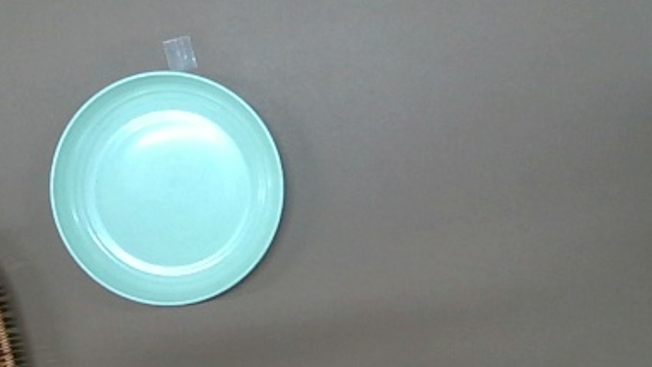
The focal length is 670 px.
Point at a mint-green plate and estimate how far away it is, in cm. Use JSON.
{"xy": [167, 174], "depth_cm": 57.9}
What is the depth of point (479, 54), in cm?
56.8
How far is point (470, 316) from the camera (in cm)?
58.2
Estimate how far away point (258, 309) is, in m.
0.59
